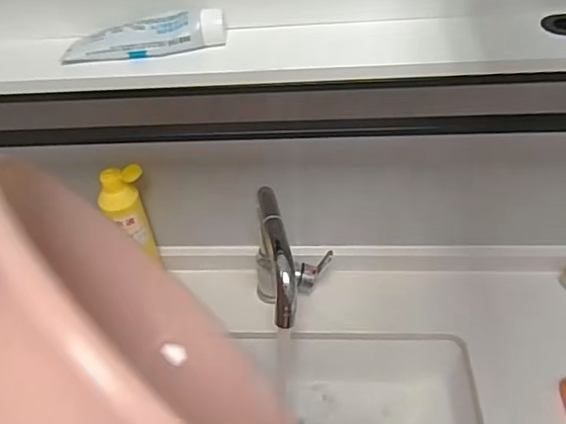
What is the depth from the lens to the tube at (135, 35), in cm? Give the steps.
Edge pixels: (62, 55), (226, 24)
True size parallel to the image plane ≈ 16.5 cm
Size in the image = sqrt((226 - 62)^2 + (55 - 24)^2) = 167 px
Focal length ≈ 540 px
Depth = focal length * true size / size in the image = 540 * 16.5 / 167 = 53.4 cm
